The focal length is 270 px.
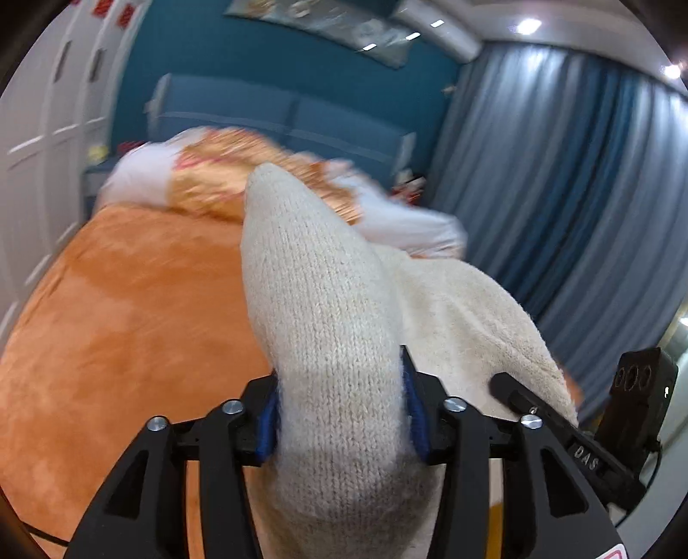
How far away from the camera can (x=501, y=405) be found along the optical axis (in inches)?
5.67

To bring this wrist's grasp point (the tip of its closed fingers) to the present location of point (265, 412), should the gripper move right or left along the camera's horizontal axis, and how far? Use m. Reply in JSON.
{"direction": "left", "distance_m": 0.028}

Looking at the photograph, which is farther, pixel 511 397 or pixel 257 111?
pixel 257 111

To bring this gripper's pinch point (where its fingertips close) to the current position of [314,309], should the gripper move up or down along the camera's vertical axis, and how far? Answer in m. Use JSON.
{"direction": "up", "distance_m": 0.027}

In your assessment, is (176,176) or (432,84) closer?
(176,176)

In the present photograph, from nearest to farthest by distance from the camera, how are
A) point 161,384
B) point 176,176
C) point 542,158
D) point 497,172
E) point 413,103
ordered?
point 161,384
point 176,176
point 542,158
point 497,172
point 413,103

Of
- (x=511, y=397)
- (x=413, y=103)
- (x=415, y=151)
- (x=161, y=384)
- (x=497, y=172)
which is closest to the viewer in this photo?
(x=511, y=397)

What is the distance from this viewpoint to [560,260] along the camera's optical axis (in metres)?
1.159

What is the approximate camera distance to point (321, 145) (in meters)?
1.650

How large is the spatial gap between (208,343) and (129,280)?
0.956 feet

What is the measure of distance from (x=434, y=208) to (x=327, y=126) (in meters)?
1.116

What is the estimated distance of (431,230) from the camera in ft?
4.074

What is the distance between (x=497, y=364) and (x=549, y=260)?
1549mm

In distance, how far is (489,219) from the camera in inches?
63.97

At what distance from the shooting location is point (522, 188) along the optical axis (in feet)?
4.430

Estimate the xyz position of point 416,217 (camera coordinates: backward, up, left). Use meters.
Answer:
(-1.180, 0.332, -0.331)

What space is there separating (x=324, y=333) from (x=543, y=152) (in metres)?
1.843

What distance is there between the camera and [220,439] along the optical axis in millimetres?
64

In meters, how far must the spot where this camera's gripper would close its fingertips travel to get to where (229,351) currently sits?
0.403

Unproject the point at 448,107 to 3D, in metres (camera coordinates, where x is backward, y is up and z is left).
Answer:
(-1.840, 1.610, -0.911)

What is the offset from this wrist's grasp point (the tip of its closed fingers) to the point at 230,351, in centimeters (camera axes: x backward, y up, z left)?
(-33.1, -8.4, 21.6)

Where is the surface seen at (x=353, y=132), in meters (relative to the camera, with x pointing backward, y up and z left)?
(-1.674, 1.117, -0.058)

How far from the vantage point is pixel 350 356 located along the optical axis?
97mm

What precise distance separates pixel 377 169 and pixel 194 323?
178.3 centimetres

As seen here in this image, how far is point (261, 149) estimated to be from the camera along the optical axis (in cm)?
115.4

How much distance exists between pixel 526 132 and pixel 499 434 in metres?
1.959

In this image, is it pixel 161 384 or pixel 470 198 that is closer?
pixel 161 384
